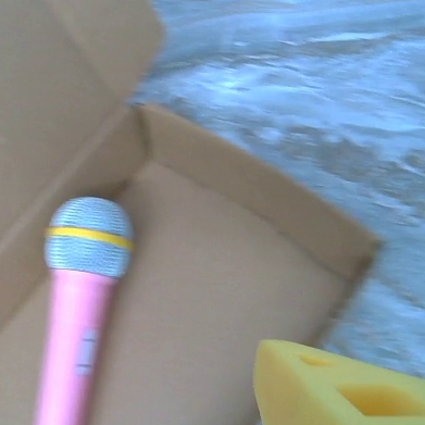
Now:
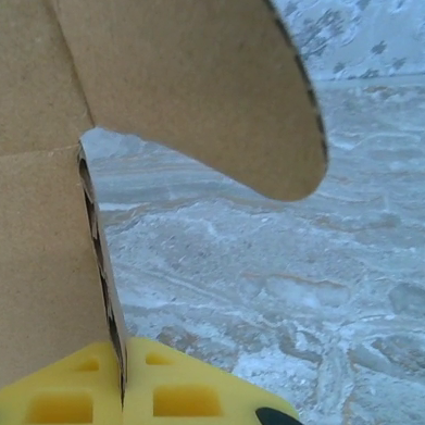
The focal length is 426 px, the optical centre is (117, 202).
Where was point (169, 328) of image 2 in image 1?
[416, 151]
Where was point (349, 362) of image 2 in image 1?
out of view
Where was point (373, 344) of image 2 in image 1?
out of view
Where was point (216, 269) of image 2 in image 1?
out of view
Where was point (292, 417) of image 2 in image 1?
on the gripper
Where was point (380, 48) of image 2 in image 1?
out of view
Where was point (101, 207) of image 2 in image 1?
[342, 36]
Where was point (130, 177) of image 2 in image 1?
[380, 6]
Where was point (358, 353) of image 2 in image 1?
out of view
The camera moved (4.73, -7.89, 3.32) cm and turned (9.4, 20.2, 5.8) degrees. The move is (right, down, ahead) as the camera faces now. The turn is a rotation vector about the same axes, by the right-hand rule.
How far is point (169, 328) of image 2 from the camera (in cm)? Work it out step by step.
In image 1: (416, 151)
Lens distortion: small
With the camera's turn undone = (416, 151) rotated by (-9.4, -20.2, -5.8) degrees = (226, 206)
Parallax in y = 206 - 328 = -122 px
Pixels from centre = 206 - 202 = 4 px
Depth = (focal length · move down - pixels from centre · move ahead) / parallax = (426 · (-7.89) - 4 · 3.32) / (-122) = (-3361.14 - 13.28) / (-122) = -3374.42 / (-122) = 27.7 cm
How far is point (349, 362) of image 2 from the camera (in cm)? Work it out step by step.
In image 1: out of view, so can't triangulate
Estimated depth ≈ 25.2 cm
